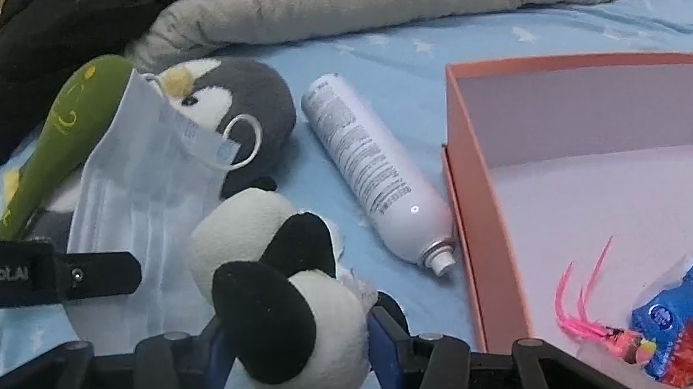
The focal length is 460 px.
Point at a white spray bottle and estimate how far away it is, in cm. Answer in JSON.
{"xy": [405, 209], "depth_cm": 33.6}
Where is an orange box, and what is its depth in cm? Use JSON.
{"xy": [654, 151], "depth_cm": 36.0}
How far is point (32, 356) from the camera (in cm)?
36.5
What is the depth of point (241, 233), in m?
0.16
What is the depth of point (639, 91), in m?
0.32
